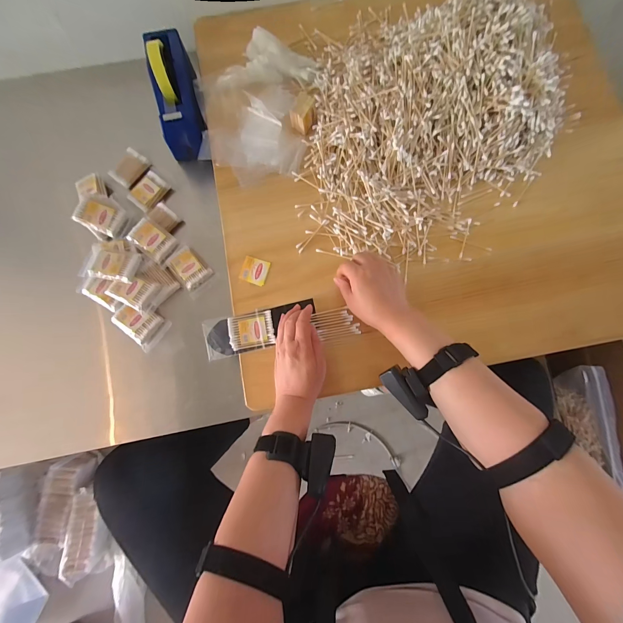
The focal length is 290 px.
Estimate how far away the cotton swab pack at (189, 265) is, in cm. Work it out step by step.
Edge pixels: (173, 252), (203, 283)
Real size ≈ 8.1 cm
Apparent size = √((203 − 173)² + (283 − 252)²) = 43 px
Depth = focal length × real size / apparent size = 290 × 8.1 / 43 = 54.6 cm
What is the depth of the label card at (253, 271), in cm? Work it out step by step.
Edge pixels: (241, 267), (267, 275)
Real size ≈ 4.7 cm
Apparent size = √((267 − 241)² + (275 − 267)²) = 27 px
Depth = focal length × real size / apparent size = 290 × 4.7 / 27 = 50.5 cm
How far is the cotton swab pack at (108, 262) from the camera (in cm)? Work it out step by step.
Edge pixels: (86, 262), (141, 262)
Real size ≈ 9.8 cm
Apparent size = 141 − 86 = 55 px
Depth = focal length × real size / apparent size = 290 × 9.8 / 55 = 51.7 cm
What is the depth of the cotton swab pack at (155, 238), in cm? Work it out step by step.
Edge pixels: (134, 226), (171, 253)
Real size ≈ 8.5 cm
Apparent size = √((171 − 134)² + (253 − 226)²) = 46 px
Depth = focal length × real size / apparent size = 290 × 8.5 / 46 = 53.6 cm
